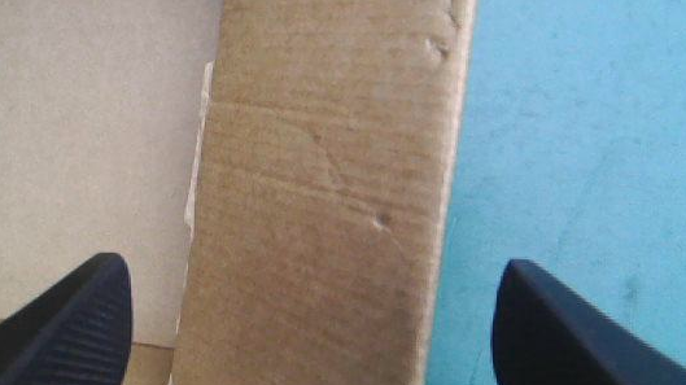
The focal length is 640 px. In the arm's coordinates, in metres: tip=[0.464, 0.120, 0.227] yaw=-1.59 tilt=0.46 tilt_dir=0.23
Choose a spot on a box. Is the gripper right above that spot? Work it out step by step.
Box: pixel (55, 43)
Where the gripper would land: (348, 239)
Error right in the picture ≈ -0.124 m
Error up in the picture ≈ 0.079 m
Picture right, in the arm's axes = (cos(yaw), sin(yaw)) = (cos(-1.59), sin(-1.59)) = (-0.019, -1.000)
Picture up, in the arm's axes = (-sin(yaw), cos(yaw)) = (1.000, -0.019)
Move = error right · picture right + error up · picture up = -0.124 · (-0.019, -1.000) + 0.079 · (1.000, -0.019) = (0.081, 0.122) m
New position = tip + move = (0.464, 0.120) + (0.081, 0.122) = (0.545, 0.242) m
Length of the move = √(0.081² + 0.122²) = 0.146 m
Lined up (within 0.02 m)? 0.146 ≥ 0.02, so no
